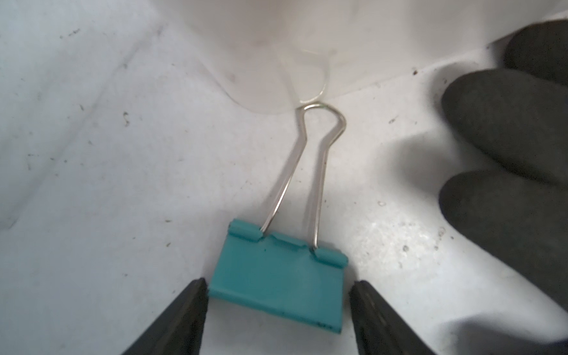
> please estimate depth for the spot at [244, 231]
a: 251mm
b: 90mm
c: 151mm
b
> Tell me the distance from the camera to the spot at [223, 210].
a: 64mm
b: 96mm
b
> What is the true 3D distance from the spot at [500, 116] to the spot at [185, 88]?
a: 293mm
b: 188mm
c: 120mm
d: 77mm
c
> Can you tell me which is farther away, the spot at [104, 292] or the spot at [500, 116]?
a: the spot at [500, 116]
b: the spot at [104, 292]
b
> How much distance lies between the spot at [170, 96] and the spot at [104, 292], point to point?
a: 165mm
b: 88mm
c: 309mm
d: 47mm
b
